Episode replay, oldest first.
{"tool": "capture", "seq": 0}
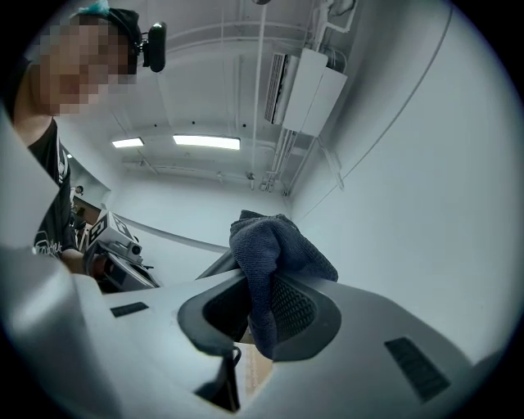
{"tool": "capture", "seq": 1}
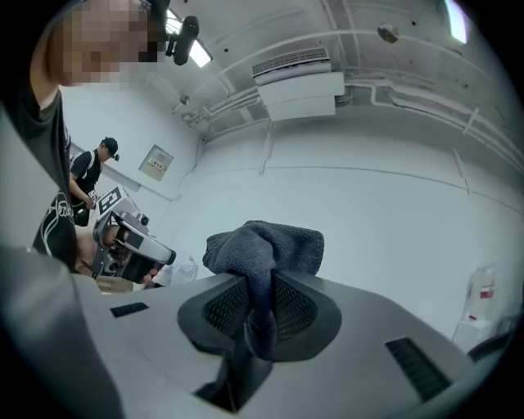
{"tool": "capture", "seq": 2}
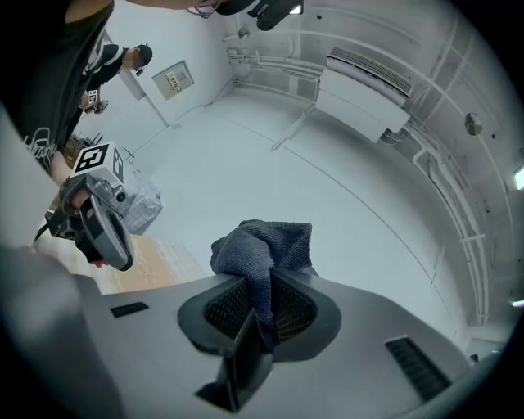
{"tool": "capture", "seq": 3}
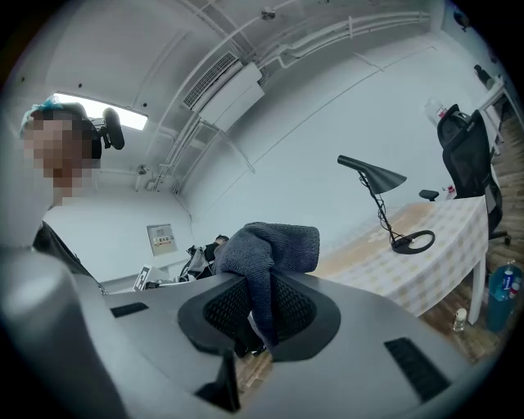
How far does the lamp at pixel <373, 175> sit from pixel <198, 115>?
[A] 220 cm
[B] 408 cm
A

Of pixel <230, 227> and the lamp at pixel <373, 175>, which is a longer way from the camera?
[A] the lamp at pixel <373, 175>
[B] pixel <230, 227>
B

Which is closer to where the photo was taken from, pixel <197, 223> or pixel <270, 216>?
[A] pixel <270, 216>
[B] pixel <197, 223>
A

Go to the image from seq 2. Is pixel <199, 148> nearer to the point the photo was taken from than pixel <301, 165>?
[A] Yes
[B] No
B

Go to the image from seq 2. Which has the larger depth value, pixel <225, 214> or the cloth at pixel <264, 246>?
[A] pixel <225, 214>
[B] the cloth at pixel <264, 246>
A

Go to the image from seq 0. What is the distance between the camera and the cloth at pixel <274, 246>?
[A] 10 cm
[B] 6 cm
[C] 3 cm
A

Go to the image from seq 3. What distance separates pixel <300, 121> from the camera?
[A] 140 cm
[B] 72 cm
A

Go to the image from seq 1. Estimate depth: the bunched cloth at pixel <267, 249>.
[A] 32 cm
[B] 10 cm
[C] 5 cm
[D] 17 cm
B

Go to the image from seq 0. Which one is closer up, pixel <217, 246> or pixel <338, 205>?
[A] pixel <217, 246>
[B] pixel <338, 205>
B

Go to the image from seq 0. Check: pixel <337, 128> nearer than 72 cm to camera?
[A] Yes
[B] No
B

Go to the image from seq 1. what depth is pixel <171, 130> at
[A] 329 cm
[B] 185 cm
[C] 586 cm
B

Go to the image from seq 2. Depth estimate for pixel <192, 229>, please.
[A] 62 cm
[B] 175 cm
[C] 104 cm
C

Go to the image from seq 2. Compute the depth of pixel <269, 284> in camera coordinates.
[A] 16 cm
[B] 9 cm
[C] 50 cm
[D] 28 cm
B

